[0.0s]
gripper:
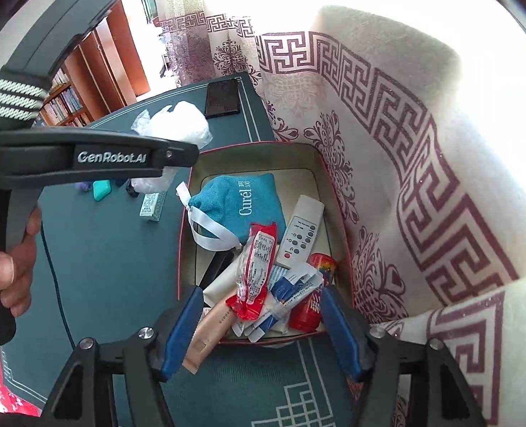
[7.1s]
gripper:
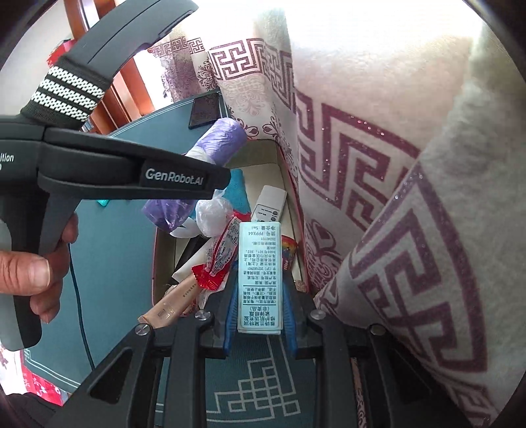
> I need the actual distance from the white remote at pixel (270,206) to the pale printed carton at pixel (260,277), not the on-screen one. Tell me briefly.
Just about 19.0 centimetres.
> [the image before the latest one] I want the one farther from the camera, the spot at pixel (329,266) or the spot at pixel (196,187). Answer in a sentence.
The more distant is the spot at pixel (196,187).
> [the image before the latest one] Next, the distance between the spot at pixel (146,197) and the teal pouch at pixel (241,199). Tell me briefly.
Around 16.6 centimetres.
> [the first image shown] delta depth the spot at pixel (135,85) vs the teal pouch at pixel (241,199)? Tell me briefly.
Roughly 112.1 centimetres farther from the camera.
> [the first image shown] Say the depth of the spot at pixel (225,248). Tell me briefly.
Somewhere near 23.9 centimetres.
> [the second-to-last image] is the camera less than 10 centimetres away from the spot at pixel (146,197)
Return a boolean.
false
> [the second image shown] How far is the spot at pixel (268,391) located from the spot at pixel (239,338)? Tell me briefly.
About 8.2 centimetres apart.
